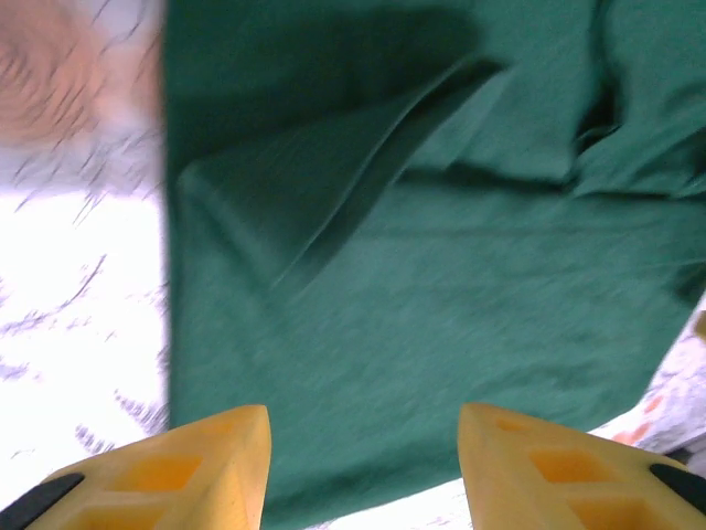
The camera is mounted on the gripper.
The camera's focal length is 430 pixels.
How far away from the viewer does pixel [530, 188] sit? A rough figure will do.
174 mm
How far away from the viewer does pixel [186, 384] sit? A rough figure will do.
151 mm
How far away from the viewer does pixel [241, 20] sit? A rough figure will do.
110 mm
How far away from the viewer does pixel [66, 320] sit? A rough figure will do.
127 mm
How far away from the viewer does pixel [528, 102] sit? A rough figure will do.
155 mm
